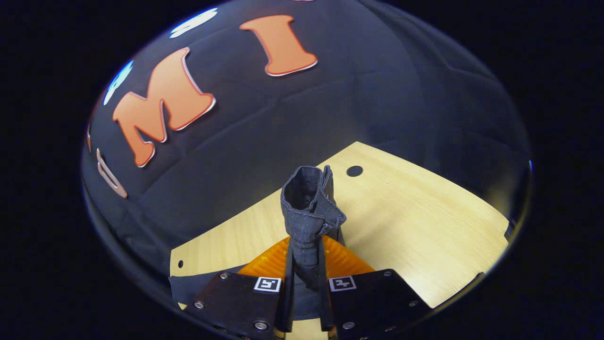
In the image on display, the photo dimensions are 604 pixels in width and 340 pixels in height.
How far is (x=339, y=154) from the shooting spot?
0.572 meters

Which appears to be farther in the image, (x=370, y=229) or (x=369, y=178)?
(x=369, y=178)

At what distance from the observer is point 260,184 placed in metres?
0.490

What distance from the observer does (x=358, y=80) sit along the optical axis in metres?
0.405

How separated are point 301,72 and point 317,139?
9.68 inches

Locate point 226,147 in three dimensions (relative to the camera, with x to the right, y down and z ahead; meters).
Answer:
(-0.209, -0.081, 0.369)

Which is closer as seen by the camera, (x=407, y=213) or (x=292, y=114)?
(x=407, y=213)

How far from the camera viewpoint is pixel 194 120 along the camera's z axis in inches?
11.20

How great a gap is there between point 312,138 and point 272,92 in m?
0.207

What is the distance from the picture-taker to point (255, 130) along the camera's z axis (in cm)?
38.0

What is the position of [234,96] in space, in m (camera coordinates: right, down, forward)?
(-0.169, -0.215, 0.299)

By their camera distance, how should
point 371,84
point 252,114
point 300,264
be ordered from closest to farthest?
1. point 300,264
2. point 252,114
3. point 371,84

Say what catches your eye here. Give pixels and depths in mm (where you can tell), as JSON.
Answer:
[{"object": "table", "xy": [415, 226], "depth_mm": 238}, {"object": "jeans", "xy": [309, 208]}]

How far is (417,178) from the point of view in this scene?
0.335 m

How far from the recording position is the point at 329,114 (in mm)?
444

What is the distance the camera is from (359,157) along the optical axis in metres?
0.512

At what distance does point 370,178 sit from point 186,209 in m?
0.621

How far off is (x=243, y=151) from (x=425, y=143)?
75.9 centimetres
